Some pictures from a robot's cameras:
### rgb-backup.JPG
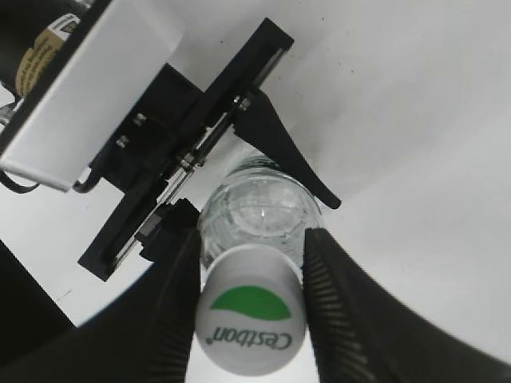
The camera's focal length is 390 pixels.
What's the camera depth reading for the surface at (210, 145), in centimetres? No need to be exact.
Estimated at 22 centimetres.
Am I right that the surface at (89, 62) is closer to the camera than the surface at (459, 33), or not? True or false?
True.
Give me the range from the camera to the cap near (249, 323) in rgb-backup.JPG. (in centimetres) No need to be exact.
I'd estimate 11 centimetres.
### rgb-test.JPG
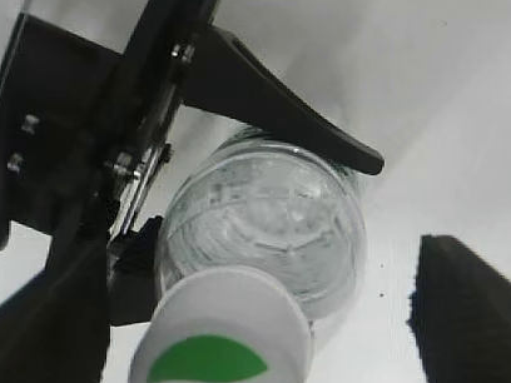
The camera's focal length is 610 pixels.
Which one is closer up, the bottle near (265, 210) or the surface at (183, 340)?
The surface at (183, 340) is closest.
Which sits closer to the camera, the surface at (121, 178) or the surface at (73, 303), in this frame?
Looks like the surface at (73, 303).
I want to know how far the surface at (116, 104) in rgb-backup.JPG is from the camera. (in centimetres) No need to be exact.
About 13 centimetres.
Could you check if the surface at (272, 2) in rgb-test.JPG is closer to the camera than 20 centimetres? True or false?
False.
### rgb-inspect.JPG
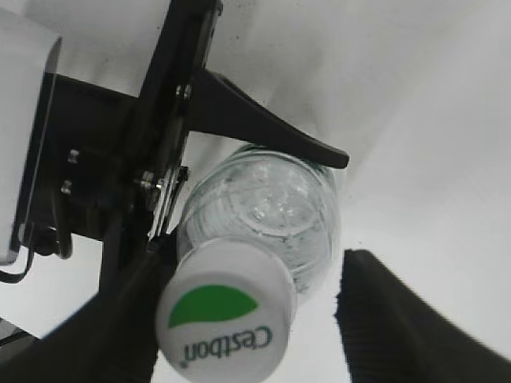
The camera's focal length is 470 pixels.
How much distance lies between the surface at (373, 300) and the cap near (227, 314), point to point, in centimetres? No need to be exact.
About 3 centimetres, straight-line.
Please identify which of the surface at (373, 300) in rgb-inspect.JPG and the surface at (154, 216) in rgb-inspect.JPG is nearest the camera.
Closer: the surface at (373, 300) in rgb-inspect.JPG
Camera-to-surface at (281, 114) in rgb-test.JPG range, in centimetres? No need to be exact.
Somewhere near 21 centimetres.
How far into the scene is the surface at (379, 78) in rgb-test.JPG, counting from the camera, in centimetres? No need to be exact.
That's 28 centimetres.
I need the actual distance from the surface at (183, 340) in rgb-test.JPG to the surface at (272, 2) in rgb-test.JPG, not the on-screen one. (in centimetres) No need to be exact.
Just about 21 centimetres.
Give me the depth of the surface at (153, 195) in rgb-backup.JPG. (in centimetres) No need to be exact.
Depth: 22 centimetres.
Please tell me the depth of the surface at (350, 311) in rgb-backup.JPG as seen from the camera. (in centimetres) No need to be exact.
The surface at (350, 311) in rgb-backup.JPG sits about 8 centimetres away.
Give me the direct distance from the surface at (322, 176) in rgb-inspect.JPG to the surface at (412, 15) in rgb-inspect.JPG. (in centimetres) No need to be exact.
I'd say 12 centimetres.
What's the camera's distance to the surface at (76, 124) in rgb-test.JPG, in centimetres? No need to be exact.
Somewhere near 19 centimetres.
